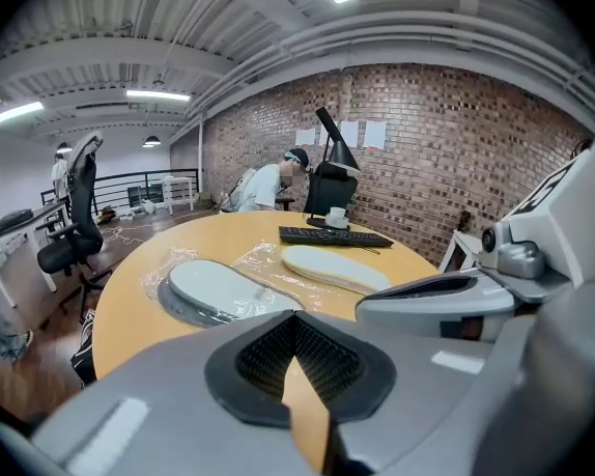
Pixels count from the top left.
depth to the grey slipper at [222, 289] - 0.24 m.
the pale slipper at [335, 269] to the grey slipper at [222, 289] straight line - 0.24 m.
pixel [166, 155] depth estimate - 3.89 m.
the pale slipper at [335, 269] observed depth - 0.35 m.
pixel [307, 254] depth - 0.40 m.
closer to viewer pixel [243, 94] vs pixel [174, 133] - Pixel [243, 94].
